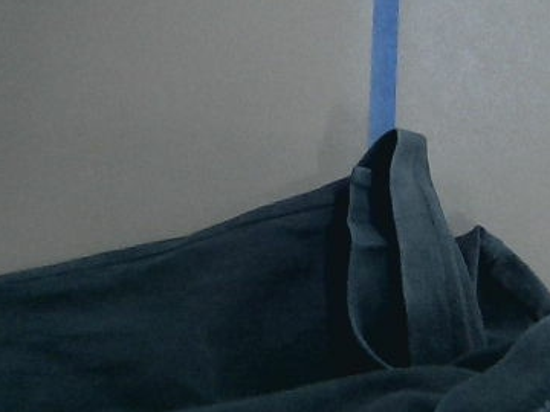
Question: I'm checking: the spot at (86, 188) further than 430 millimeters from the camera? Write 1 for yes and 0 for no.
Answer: 0

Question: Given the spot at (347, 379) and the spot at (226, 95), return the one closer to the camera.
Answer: The spot at (347, 379).

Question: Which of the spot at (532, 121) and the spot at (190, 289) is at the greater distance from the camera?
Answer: The spot at (532, 121).

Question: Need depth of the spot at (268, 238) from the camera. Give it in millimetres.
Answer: 239 millimeters.

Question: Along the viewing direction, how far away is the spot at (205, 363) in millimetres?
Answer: 226 millimeters.

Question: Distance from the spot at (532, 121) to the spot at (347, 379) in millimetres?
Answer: 128 millimeters.

